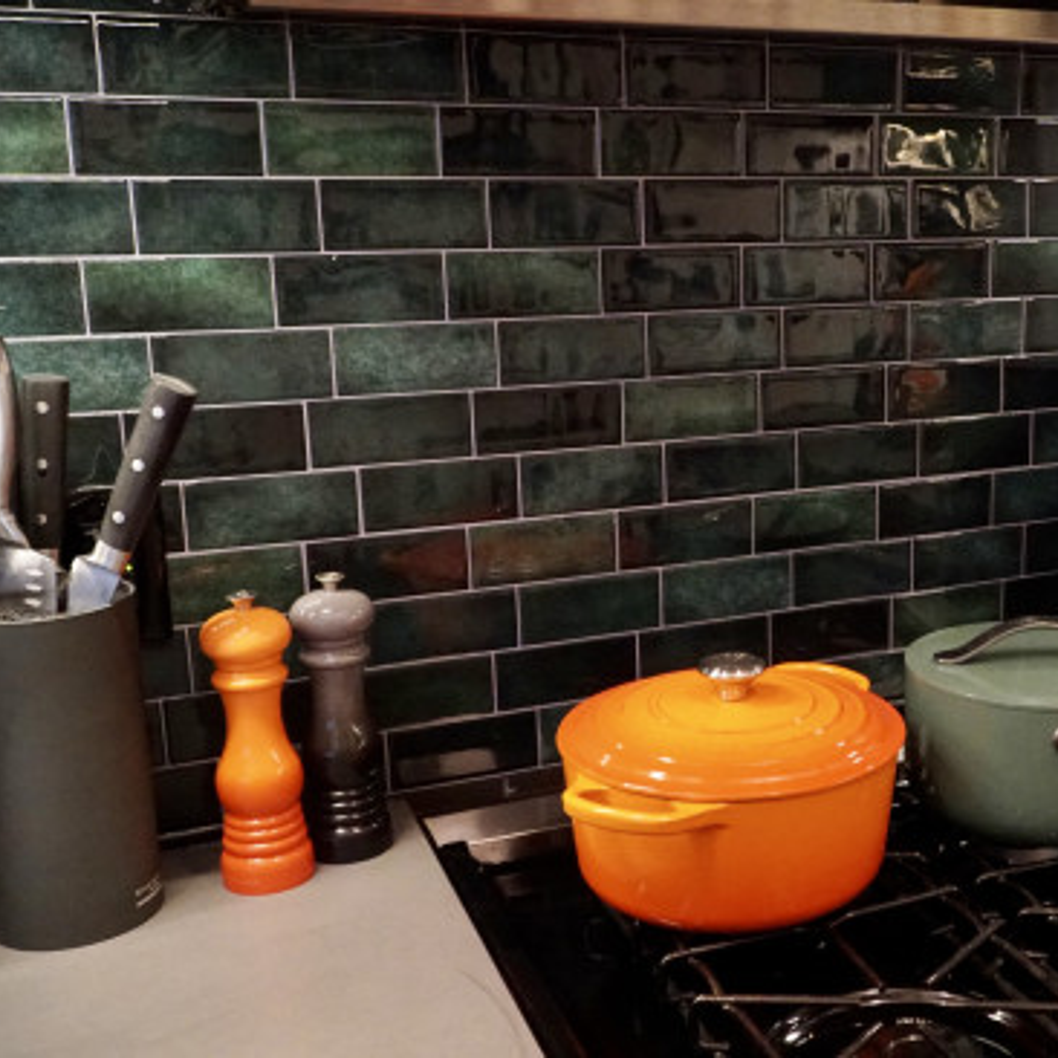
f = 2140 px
Give the true size of the black pepper grinder along its longest axis.
Around 0.21 meters, longest side.

What's the overall length of the orange pot lid?
Around 0.23 meters, longest side.

How wide do my fingers need to spread to hold the red pepper mill at pixel [255, 753]?
Looks like 0.05 meters.

Please estimate the real-world length of the red pepper mill at pixel [255, 753], taking its longest visible dimension.
0.21 meters or so.

